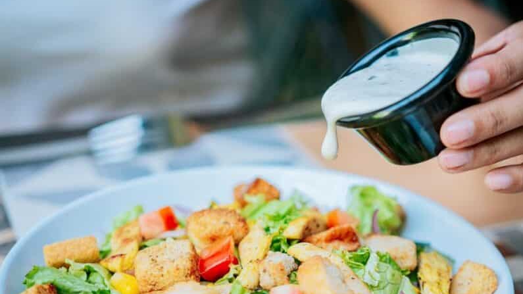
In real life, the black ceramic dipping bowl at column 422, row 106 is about 0.075 metres long.
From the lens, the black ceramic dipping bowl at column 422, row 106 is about 0.474 metres away.
